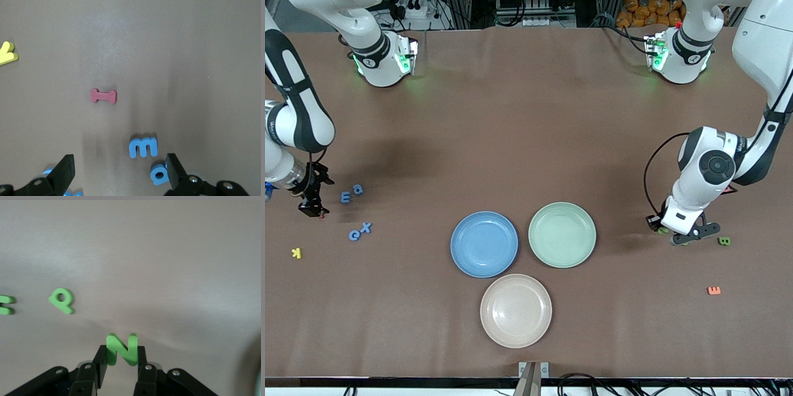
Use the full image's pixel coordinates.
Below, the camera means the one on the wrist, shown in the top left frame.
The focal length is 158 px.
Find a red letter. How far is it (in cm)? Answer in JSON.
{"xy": [104, 96], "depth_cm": 19.8}
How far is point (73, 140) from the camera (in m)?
0.213
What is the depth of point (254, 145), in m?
0.212
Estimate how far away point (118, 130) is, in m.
0.211
